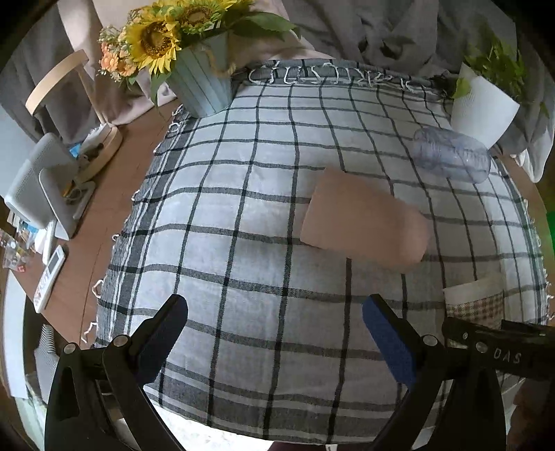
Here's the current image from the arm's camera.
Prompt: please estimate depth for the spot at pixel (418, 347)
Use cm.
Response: 5.8 cm

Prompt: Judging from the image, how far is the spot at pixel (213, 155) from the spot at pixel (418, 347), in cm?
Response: 31.5 cm

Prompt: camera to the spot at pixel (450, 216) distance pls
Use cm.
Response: 20.2 cm

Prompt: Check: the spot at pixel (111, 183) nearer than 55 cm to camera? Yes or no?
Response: yes

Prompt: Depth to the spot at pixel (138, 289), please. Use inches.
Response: 8.3 in

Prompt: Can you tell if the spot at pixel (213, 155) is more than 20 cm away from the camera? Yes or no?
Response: yes

